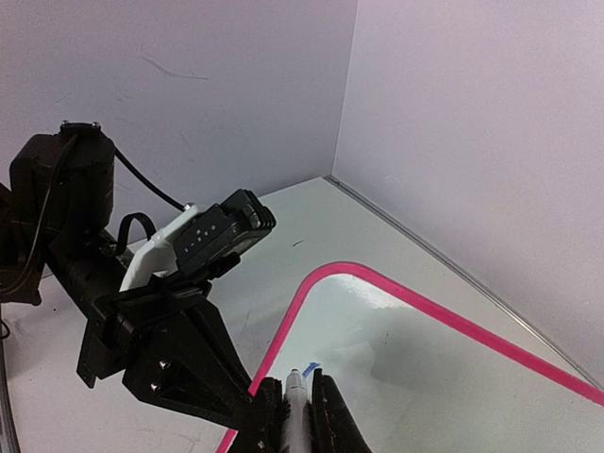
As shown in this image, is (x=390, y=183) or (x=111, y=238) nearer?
(x=111, y=238)

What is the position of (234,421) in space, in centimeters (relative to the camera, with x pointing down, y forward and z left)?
(11.3, 16.3, 3.5)

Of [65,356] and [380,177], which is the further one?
[380,177]

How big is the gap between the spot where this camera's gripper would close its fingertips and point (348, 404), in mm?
70

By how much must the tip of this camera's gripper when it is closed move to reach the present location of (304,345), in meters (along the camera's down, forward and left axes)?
(0.010, 0.065, -0.003)

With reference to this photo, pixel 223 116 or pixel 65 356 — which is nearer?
pixel 65 356

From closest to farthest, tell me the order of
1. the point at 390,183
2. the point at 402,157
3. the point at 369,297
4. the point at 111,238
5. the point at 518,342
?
the point at 369,297 < the point at 111,238 < the point at 518,342 < the point at 402,157 < the point at 390,183

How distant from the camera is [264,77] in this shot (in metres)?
0.53

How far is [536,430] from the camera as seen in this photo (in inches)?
4.11

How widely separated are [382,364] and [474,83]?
479 mm

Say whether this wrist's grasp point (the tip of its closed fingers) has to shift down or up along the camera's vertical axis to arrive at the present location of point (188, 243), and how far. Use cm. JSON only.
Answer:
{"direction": "up", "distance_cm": 4.3}

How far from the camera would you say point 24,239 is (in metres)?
0.17

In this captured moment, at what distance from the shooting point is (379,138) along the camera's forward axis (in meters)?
0.63

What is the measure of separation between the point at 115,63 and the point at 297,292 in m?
0.41

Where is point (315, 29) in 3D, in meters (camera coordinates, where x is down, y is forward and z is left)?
(-0.363, 0.525, -0.038)

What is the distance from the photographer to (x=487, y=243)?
1.667 ft

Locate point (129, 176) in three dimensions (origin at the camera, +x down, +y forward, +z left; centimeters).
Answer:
(-8.0, 47.8, 26.8)

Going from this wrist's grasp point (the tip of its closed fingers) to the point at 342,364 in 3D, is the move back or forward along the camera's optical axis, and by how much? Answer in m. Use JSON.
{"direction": "forward", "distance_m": 0.056}

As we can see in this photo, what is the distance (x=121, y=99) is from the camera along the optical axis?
1.314 feet

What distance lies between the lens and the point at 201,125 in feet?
1.67

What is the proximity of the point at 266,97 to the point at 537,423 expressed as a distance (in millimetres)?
579

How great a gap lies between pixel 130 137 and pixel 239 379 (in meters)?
0.41

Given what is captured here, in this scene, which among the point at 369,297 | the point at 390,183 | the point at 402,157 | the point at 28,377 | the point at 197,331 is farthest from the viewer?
the point at 390,183

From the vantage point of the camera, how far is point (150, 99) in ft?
1.41

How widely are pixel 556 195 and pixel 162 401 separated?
1.778 ft

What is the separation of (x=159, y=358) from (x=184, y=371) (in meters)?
0.02

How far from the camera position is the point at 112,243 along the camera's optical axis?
20.0cm
